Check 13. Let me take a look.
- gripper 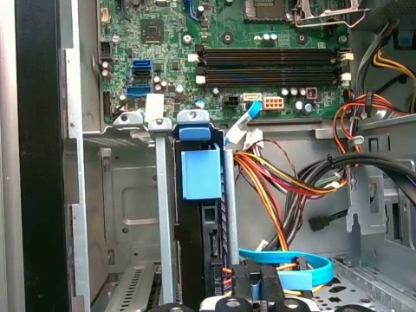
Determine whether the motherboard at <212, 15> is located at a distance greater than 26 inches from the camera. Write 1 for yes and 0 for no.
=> 0
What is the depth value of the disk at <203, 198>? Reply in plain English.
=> Around 7.3 inches.
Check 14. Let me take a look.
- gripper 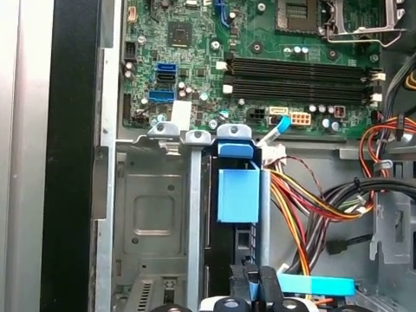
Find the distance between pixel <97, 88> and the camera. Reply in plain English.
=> I'd say 5.9 inches.
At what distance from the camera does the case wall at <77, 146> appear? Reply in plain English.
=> I'd estimate 5.8 inches.
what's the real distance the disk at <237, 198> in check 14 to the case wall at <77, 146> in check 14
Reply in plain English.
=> About 3.0 inches apart.
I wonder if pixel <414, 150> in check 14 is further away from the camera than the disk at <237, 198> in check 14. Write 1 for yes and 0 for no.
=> 1
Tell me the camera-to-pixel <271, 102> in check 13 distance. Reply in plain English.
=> I'd estimate 12.6 inches.
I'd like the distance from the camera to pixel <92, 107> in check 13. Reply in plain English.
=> Its depth is about 11.5 inches.
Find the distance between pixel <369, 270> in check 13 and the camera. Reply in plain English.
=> Approximately 12.4 inches.
